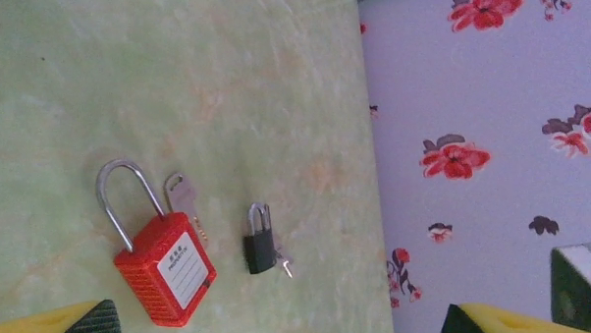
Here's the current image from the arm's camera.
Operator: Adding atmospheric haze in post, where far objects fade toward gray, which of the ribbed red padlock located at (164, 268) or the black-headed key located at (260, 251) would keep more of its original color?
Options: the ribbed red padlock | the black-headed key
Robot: the ribbed red padlock
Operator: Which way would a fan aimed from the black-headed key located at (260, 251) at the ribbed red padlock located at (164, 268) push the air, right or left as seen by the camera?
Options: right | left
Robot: left
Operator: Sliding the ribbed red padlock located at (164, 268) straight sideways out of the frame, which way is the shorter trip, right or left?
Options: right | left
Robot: left
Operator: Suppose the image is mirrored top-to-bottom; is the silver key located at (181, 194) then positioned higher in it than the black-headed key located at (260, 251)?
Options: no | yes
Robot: no
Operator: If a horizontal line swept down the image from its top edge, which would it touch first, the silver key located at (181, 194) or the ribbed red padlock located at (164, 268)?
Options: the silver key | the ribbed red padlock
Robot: the silver key
